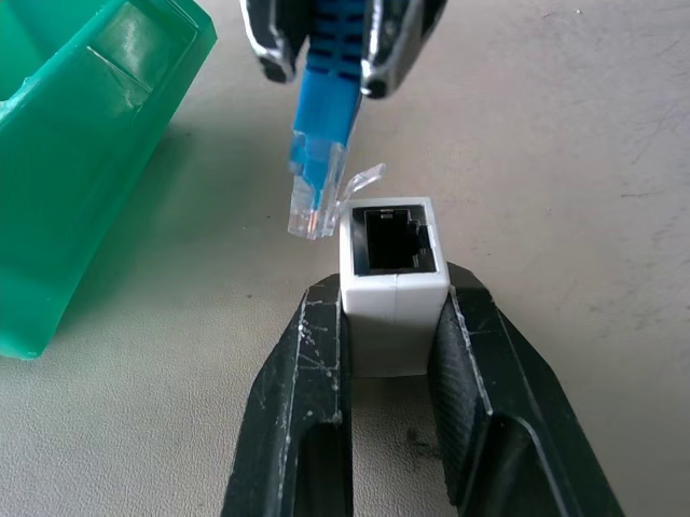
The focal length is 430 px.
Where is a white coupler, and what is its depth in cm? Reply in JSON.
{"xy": [390, 282], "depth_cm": 6.9}
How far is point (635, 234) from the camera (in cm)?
11.3
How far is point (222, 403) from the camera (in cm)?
9.0
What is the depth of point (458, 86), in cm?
15.9
